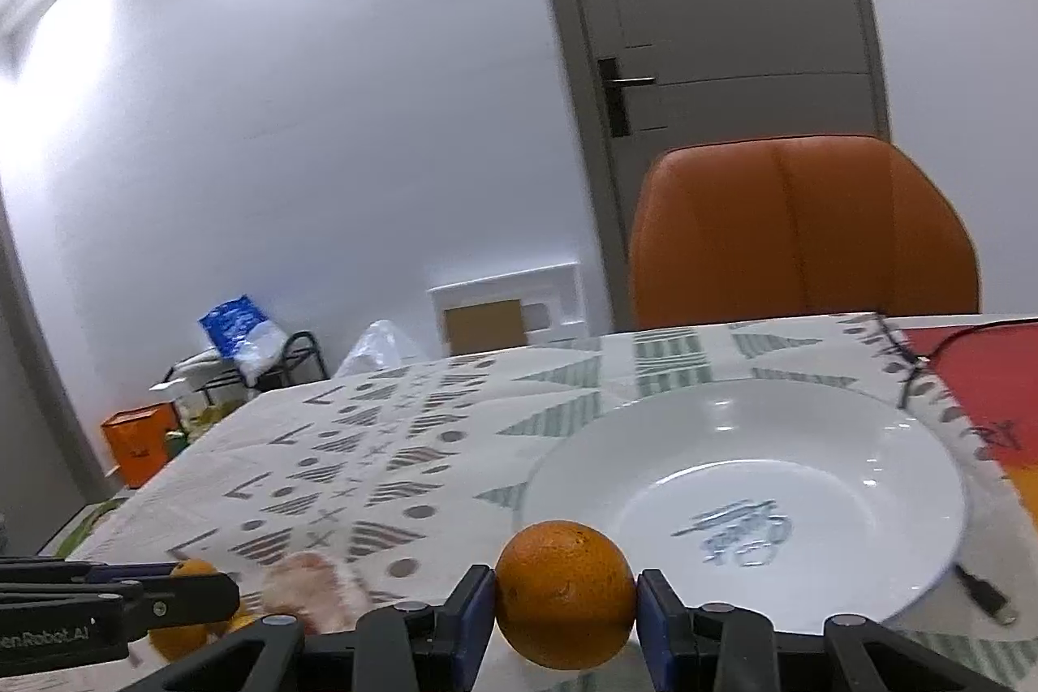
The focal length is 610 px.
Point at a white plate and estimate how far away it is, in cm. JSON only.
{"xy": [833, 505], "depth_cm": 28.0}
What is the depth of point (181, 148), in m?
1.629
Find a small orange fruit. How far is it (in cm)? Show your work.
Pixel: (567, 603)
Endpoints: (565, 521), (565, 669)
Apparent size = 669 - 521 = 148 px
Real size ≈ 3.4 cm
Distance from the camera = focal length × real size / apparent size = 610 × 3.4 / 148 = 14.0 cm
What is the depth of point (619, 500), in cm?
31.6
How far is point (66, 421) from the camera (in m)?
1.999
